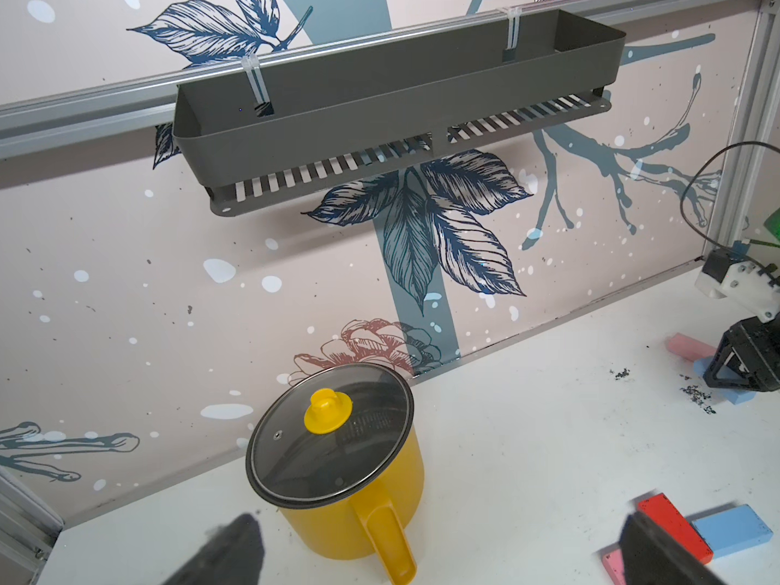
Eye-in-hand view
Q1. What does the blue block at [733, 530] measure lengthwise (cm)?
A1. close to 5.9 cm

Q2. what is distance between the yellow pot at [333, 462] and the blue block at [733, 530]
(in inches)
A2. approx 14.8 in

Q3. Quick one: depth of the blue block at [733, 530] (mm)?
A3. 341 mm or so.

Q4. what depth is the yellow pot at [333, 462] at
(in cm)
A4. Somewhere near 33.8 cm.

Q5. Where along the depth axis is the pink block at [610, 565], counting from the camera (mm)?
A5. Close to 337 mm.

